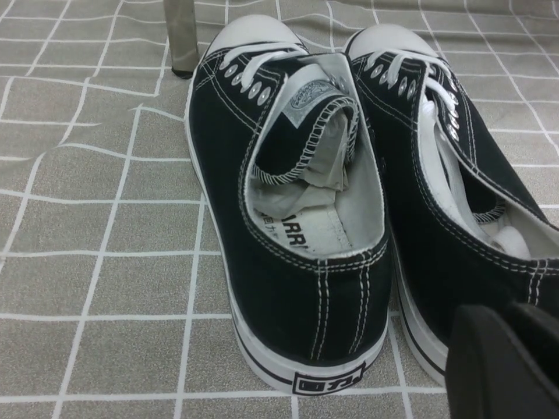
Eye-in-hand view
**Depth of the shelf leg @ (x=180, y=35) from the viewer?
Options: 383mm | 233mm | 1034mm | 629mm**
383mm

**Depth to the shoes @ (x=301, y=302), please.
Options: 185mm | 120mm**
185mm

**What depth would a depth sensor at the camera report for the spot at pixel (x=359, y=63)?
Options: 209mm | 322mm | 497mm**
322mm

